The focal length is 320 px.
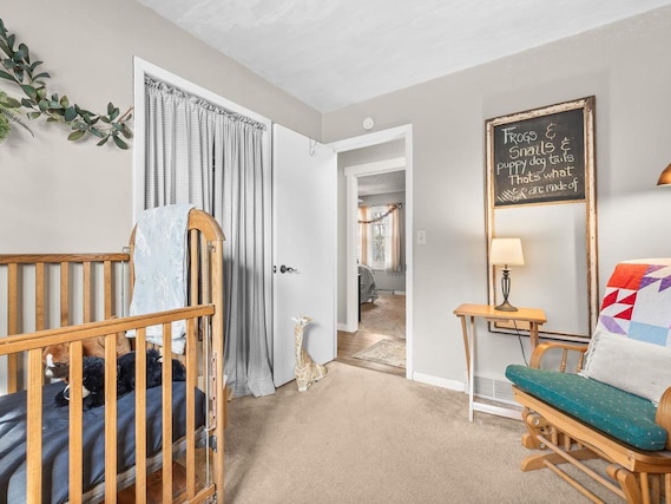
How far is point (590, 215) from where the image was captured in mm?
1973

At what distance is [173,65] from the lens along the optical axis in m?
1.93

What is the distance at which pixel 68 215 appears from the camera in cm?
150

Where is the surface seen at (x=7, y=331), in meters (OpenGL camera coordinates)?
(-1.35, -0.33, -1.30)

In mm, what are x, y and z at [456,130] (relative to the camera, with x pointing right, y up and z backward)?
(929, 929, -2443)

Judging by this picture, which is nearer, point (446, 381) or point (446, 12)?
point (446, 12)

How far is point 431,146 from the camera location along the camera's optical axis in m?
2.55

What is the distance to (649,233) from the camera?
1831mm

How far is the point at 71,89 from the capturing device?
1510mm

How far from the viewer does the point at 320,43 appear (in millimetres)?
2101

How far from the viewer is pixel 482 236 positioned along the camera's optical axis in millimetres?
2339

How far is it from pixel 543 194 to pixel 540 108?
580mm

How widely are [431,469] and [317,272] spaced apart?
1729 mm

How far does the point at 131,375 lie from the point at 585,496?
1.91 metres

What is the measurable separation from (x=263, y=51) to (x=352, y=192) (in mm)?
2324

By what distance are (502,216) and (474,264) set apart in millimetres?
393

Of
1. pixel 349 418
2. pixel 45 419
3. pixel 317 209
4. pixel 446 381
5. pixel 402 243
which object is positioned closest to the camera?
pixel 45 419

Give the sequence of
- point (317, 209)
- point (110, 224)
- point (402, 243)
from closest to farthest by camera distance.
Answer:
point (110, 224) < point (317, 209) < point (402, 243)

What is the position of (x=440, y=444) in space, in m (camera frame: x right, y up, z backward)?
(0.57, -1.05, -1.74)

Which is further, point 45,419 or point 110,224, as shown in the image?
point 110,224

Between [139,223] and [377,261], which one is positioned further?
[377,261]

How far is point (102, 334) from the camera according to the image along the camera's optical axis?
885mm

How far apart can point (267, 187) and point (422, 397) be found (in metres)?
1.97
